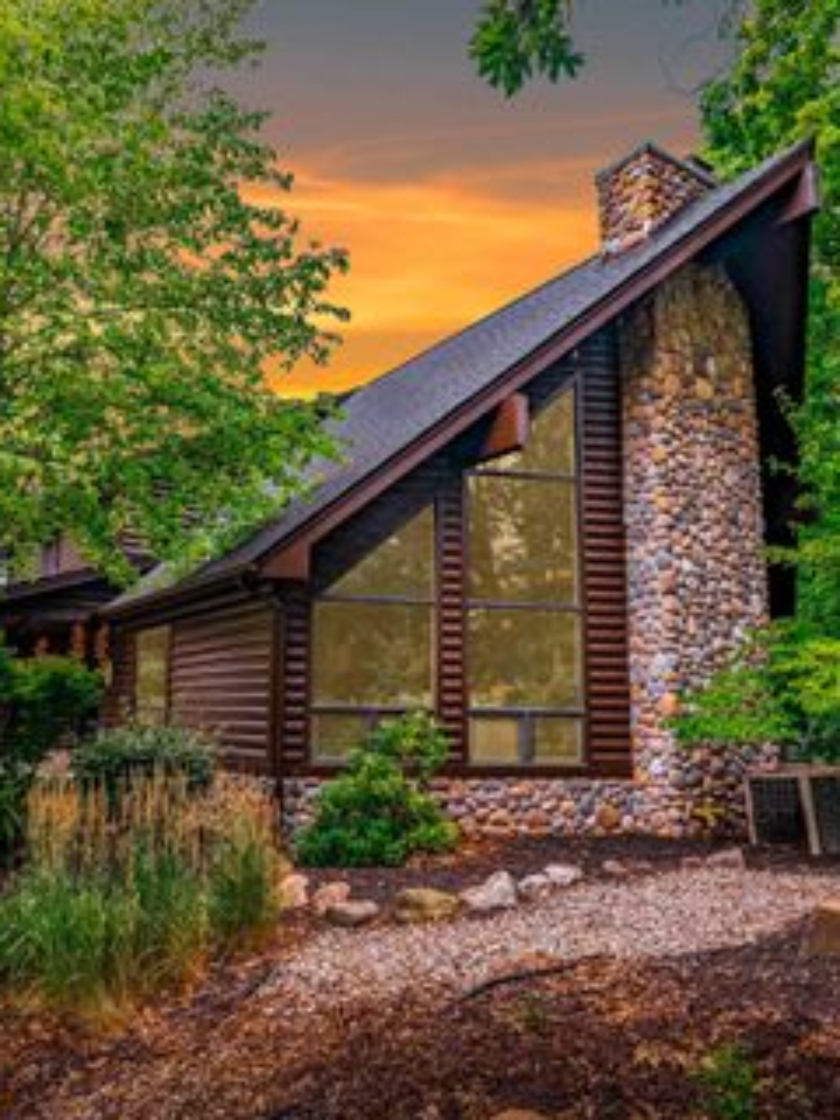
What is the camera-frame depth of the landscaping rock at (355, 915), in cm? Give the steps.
Opposite edges: (324, 913), (379, 913)
True size parallel to the image plane: about 35.4 cm
Apparent size = 379 - 324 = 55 px
Focal length: about 1010 px
Distance from the camera = focal length * true size / apparent size = 1010 * 35.4 / 55 = 650.1 cm
